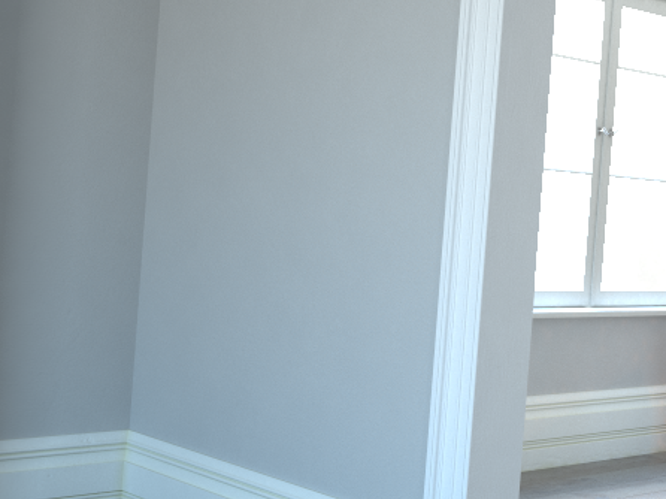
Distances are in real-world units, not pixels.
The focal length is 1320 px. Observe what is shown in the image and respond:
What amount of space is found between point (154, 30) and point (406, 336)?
5.46 feet

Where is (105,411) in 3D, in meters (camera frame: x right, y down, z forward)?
(-0.82, 0.58, 4.81)

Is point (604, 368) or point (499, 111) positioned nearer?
point (499, 111)

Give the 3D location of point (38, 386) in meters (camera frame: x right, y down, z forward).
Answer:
(-1.02, 0.47, 4.62)

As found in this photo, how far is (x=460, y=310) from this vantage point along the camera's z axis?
3.66 metres

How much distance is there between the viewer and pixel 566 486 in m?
6.12

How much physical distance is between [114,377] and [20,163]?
0.86m

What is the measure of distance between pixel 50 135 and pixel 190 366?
3.06 feet

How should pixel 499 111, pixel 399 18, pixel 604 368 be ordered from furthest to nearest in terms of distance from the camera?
pixel 604 368 > pixel 399 18 > pixel 499 111

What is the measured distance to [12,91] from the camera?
445 centimetres

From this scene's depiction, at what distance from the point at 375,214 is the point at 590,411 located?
315 cm

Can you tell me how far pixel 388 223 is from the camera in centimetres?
391

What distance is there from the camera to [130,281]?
483cm

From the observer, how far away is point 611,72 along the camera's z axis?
6706 millimetres

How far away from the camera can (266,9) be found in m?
4.36

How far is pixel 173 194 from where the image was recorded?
472 cm

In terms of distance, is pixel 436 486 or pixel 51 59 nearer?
pixel 436 486

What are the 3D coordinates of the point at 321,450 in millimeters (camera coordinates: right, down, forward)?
(-34, 618, 4106)

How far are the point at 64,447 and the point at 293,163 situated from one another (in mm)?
1339

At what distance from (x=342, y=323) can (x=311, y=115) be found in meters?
0.67

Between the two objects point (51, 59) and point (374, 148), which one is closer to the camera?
point (374, 148)

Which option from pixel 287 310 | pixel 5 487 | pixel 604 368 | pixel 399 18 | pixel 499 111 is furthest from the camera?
pixel 604 368

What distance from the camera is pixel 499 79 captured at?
3.59 metres
